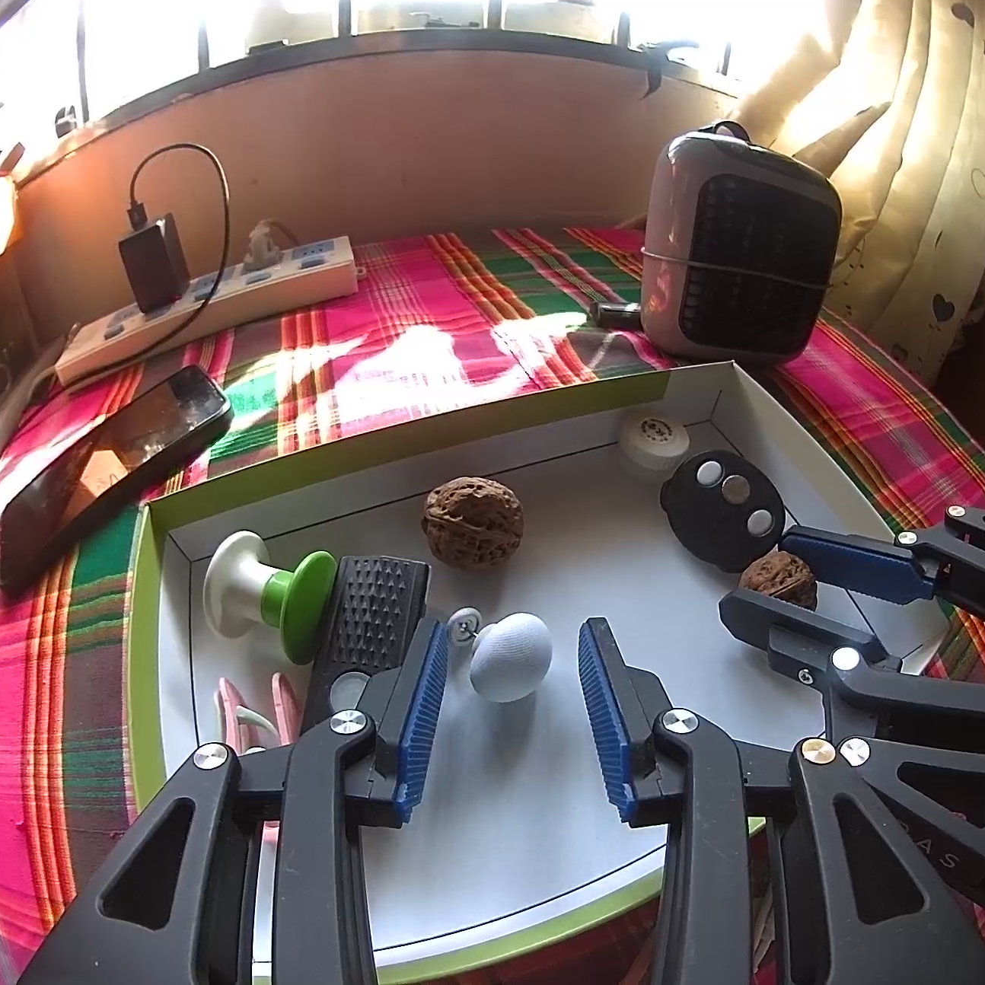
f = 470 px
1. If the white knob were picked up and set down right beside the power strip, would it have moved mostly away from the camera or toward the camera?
away from the camera
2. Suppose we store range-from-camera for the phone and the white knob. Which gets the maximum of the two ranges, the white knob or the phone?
the phone
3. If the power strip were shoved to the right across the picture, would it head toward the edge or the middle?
the middle
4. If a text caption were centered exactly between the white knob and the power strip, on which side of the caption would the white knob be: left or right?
right
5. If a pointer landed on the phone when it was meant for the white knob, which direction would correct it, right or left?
right
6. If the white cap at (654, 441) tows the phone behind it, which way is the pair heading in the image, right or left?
right
